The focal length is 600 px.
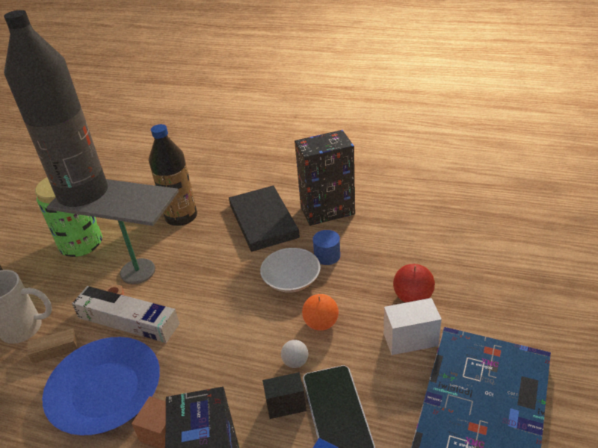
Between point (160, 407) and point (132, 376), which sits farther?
point (132, 376)

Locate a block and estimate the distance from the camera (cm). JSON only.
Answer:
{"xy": [52, 346], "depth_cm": 98.5}

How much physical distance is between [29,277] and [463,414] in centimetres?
82.3

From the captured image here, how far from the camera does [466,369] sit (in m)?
0.894

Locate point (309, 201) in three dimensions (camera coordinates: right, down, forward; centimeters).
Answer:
(2.0, -4.3, 116.8)

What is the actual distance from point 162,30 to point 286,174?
98.4 cm

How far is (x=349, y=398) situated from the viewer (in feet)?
2.913

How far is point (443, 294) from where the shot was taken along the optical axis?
1041 mm

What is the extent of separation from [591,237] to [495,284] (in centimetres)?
22.9

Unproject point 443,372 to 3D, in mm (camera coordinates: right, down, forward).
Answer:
(214, 221, 892)

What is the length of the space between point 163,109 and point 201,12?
27.31 inches

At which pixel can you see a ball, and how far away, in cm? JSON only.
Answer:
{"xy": [294, 354], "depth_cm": 92.0}

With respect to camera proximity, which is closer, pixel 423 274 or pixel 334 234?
pixel 423 274

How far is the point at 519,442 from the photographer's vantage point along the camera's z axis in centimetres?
80.1

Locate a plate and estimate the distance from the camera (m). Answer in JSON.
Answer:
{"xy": [101, 385], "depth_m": 0.942}

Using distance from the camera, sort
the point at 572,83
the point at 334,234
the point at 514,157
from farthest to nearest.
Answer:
1. the point at 572,83
2. the point at 514,157
3. the point at 334,234

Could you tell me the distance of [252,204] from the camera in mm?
1236

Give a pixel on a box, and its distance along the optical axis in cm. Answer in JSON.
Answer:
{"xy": [126, 313], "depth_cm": 100.7}

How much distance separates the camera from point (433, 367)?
2.959ft

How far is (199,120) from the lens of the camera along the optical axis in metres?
1.562

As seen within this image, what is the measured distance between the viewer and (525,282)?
1048 millimetres
